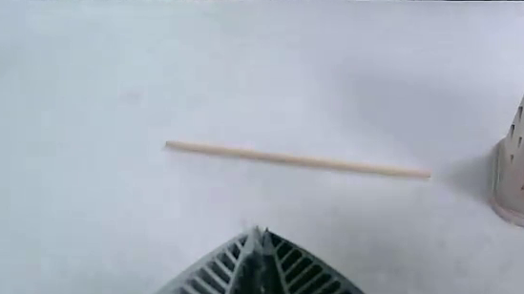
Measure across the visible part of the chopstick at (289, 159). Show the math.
True span ≈ 19.1 cm
Edge pixels: (165, 144), (429, 176)
Span in the image = √((429 - 165)² + (176 - 144)²) = 266 px
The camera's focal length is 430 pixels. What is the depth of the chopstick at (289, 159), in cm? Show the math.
Distance = focal length · true span / span in the image = 430 · 19.1 / 266 = 30.9 cm
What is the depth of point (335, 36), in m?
0.384
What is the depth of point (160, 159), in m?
0.317
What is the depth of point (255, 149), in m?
0.312
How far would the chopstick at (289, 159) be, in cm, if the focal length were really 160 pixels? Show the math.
Distance = focal length · true span / span in the image = 160 · 19.1 / 266 = 11.5 cm
